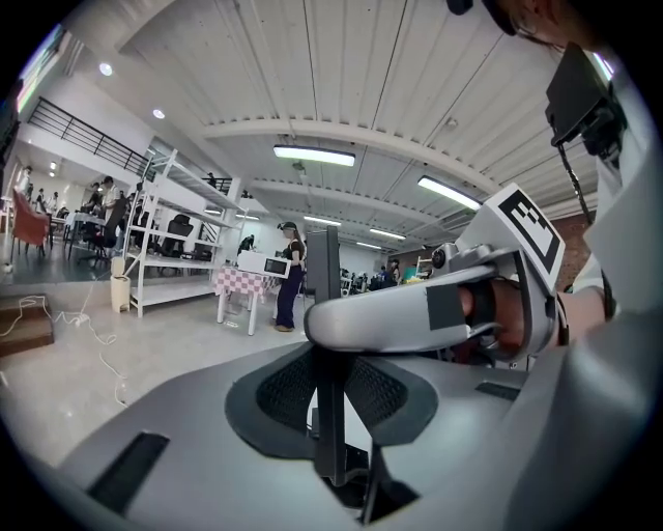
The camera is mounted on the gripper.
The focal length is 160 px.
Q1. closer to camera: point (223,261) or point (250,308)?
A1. point (250,308)

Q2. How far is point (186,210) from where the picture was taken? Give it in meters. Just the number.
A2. 1.7

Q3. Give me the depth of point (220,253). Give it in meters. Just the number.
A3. 2.9

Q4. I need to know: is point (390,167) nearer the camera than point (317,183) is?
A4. Yes

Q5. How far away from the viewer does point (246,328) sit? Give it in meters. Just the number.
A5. 1.9

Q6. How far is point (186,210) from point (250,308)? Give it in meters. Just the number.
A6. 1.8

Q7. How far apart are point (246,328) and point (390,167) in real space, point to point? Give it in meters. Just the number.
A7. 3.3

